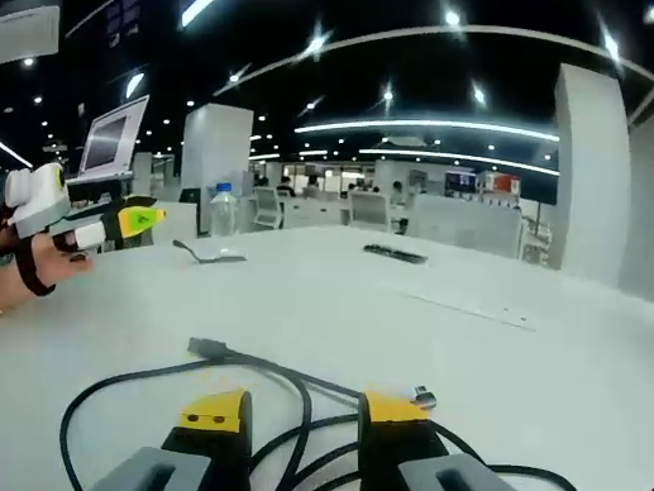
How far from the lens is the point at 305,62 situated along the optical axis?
3291 mm

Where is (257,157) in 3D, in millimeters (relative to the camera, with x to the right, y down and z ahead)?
(-1427, -1857, 5257)

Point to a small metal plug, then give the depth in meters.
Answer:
(424, 399), 0.144 meters

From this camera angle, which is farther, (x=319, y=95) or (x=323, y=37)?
(x=319, y=95)

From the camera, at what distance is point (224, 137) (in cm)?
441.6

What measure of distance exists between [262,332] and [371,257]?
14.60 inches

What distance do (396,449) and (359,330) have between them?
19.3 centimetres

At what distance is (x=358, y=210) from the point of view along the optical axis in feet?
8.431

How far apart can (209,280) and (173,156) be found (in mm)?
5372

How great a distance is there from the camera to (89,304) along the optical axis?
0.221m

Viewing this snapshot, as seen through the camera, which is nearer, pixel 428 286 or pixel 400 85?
pixel 428 286

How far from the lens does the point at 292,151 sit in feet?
17.173

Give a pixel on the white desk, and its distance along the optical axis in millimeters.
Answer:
[425, 341], 238 millimeters

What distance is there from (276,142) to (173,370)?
5.590 m

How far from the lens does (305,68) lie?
347.5cm

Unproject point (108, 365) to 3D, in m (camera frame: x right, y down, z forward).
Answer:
(-0.169, 0.089, 0.139)

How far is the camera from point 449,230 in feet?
3.133

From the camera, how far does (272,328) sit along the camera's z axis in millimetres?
244
